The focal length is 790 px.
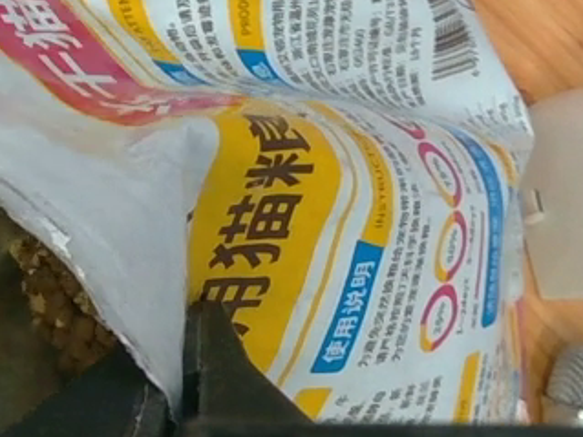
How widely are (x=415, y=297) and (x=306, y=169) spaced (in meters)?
0.038

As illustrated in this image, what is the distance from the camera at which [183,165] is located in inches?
5.50

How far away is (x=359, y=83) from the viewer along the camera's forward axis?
19.9 cm

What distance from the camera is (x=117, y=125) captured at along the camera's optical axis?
0.459 feet

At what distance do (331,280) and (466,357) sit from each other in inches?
1.77

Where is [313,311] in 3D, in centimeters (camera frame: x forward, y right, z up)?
(15.5, 0.4, -1.8)

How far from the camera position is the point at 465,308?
18.1cm

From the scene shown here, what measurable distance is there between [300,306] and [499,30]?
33.8 cm

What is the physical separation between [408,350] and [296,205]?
4.1 centimetres

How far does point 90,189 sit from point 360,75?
3.96 inches

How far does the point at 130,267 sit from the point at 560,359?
39.9 centimetres

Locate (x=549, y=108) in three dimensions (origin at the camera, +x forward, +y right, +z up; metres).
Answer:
(0.434, 0.137, 0.059)

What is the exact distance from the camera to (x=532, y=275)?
46.2 cm

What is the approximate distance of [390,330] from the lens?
0.542ft

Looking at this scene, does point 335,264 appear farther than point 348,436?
Yes

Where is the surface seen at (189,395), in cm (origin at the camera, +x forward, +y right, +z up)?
(9.9, -1.3, -2.3)

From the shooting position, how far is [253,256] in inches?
5.90

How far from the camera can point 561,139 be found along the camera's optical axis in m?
0.416

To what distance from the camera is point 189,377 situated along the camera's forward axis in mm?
103
